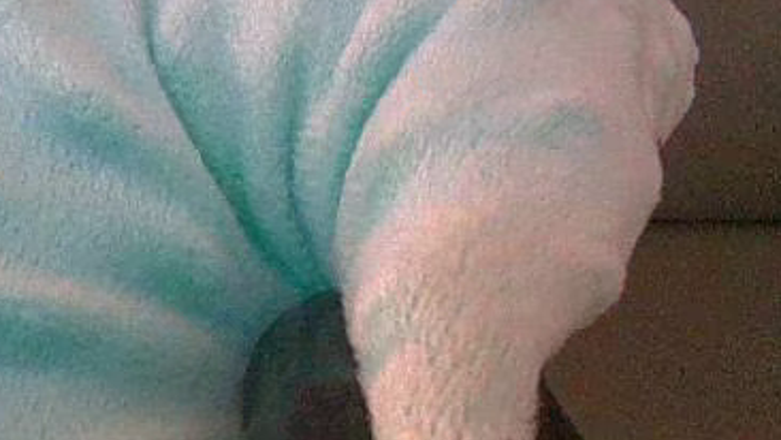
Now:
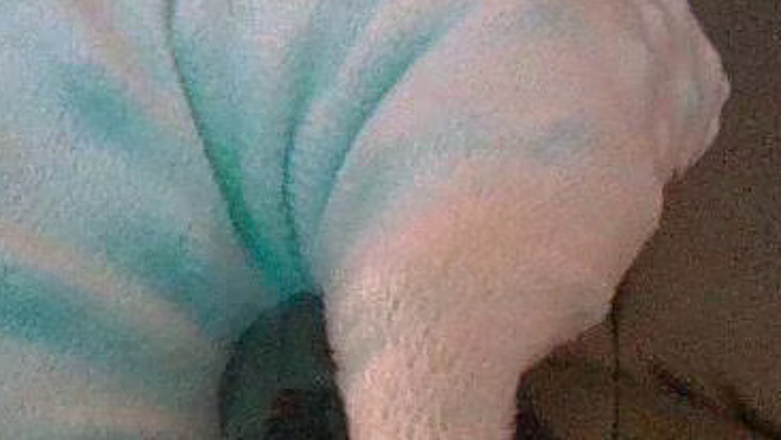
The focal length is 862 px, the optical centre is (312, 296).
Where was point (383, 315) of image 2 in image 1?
moved
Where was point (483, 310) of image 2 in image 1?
moved
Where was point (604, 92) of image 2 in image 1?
moved
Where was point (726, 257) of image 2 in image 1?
out of view
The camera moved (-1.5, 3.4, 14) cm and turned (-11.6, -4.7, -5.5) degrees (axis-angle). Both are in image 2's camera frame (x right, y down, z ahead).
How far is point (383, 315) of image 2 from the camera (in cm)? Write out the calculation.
In image 1: it moved, so can't triangulate
Depth by eye ≈ 6.9 cm
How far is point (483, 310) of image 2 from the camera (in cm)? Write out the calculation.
In image 1: it moved, so can't triangulate
Depth by eye ≈ 7.0 cm
